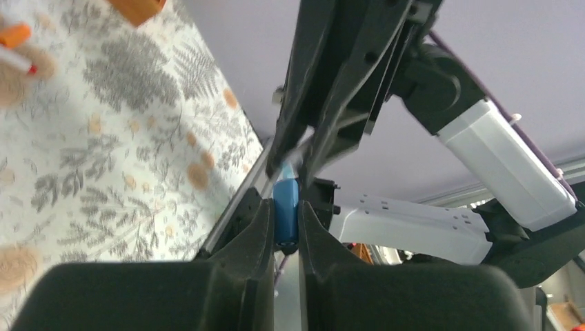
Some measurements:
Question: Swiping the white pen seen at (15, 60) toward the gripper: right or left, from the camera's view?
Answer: Right

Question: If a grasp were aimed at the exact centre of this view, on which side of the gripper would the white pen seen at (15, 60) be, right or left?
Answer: Left

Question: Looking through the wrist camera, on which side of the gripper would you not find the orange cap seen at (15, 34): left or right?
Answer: Right

